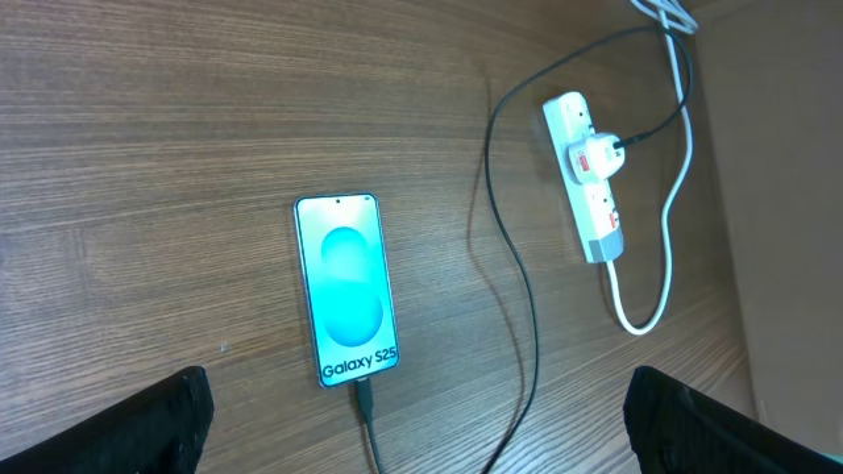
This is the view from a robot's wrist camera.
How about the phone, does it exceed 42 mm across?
Yes
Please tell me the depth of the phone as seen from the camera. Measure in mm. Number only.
335
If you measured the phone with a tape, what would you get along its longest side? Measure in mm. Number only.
142
